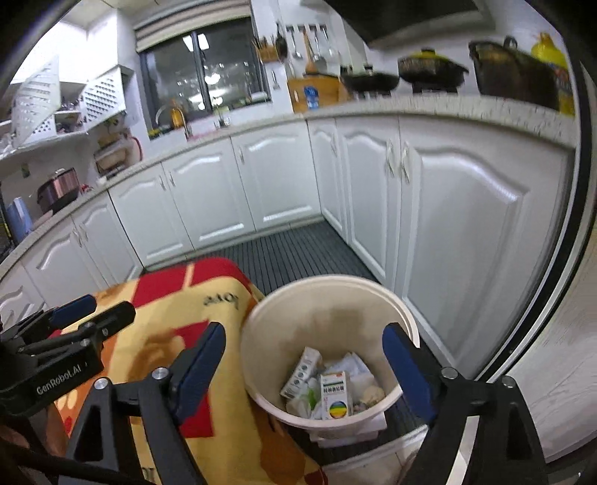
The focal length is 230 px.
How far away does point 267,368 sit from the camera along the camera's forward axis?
15.15 inches

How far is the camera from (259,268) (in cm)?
126.3

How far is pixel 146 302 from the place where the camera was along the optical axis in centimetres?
32.9

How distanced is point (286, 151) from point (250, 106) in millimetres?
689

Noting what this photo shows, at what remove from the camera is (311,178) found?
1415 millimetres

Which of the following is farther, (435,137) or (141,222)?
(141,222)

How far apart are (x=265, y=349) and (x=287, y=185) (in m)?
1.210

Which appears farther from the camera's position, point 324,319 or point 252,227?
point 252,227

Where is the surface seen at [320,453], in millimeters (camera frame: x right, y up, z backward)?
(54, -521, -475)

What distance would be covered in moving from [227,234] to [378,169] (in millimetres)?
1114

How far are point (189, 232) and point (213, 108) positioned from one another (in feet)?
3.662

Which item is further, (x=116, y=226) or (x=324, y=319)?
(x=116, y=226)

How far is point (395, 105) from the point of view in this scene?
1.367 feet

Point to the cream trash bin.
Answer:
(328, 350)

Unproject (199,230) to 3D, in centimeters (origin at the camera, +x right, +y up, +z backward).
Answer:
(-68.2, 22.7, -142.3)

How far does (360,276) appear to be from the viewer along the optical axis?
3.481 ft

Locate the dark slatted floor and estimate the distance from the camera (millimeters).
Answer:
(299, 253), 1310 millimeters

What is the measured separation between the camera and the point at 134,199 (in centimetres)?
116.5

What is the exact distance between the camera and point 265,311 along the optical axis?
381 millimetres
